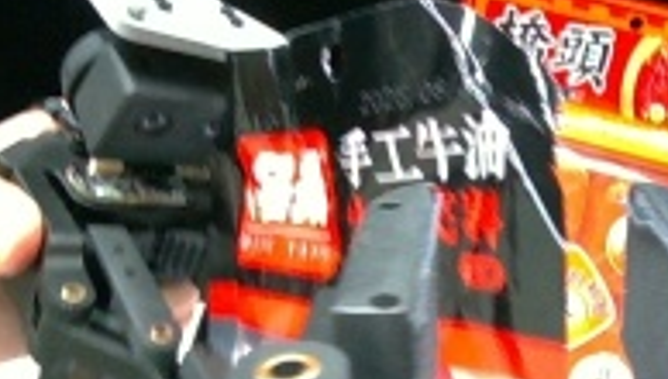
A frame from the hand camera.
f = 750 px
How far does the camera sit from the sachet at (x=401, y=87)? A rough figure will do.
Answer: About 16cm.
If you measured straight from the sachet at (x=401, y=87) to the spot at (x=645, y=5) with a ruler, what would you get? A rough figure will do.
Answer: About 28cm.
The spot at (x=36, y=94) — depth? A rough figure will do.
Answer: About 115cm.
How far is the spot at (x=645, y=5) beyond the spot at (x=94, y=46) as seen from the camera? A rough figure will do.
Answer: About 16cm.
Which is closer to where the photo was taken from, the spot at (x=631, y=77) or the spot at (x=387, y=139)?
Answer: The spot at (x=387, y=139).
